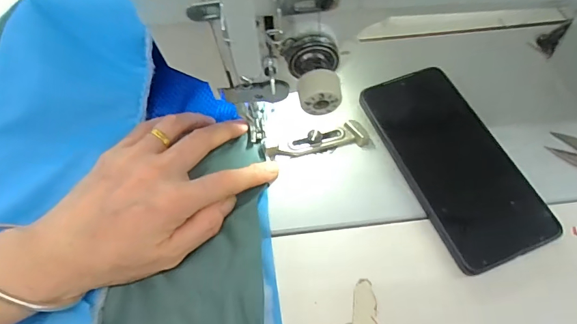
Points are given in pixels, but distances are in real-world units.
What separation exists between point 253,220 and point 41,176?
5.94 inches

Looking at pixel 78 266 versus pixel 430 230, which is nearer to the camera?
pixel 78 266

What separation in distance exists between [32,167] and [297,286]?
0.199m

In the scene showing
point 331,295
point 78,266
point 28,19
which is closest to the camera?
point 78,266

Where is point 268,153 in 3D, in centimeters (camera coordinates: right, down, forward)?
(-1.5, -0.6, 29.7)

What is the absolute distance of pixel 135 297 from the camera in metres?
0.245

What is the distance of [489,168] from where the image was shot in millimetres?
277

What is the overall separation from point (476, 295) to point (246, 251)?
0.153m

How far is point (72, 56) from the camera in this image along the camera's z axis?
0.925ft

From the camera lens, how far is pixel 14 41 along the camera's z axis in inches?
10.64

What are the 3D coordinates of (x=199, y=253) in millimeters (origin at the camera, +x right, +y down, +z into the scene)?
(-60, 62, 258)

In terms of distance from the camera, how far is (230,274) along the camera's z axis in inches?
9.56

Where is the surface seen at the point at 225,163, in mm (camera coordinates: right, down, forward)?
(-48, 1, 294)

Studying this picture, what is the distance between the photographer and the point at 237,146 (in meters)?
0.301

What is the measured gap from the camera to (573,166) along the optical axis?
0.282 m

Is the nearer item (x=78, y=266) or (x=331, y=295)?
(x=78, y=266)

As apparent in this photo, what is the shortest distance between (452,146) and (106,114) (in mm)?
265

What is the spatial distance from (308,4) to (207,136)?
0.133m

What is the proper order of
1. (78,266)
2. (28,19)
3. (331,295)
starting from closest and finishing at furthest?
(78,266) < (331,295) < (28,19)

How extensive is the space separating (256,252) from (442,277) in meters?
0.125

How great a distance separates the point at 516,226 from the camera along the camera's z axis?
0.841 feet

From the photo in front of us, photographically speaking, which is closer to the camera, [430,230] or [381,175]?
[430,230]

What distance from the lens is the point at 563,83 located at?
0.311 m
